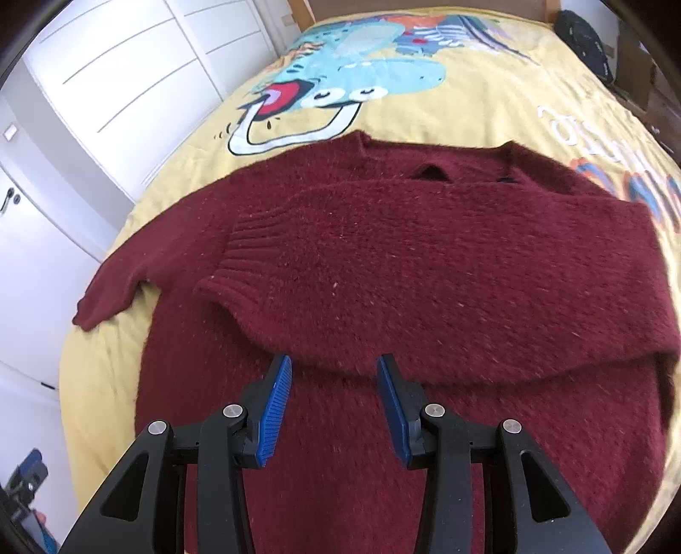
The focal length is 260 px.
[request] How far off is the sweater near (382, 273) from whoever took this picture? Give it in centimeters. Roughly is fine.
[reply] 17 cm
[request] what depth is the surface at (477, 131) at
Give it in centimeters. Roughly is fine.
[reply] 23 cm
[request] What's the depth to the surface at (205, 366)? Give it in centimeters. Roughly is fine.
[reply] 17 cm
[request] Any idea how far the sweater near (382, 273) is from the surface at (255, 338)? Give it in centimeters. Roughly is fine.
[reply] 10 cm
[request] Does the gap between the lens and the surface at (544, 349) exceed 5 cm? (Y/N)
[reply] Y
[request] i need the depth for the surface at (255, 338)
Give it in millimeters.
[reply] 172 mm
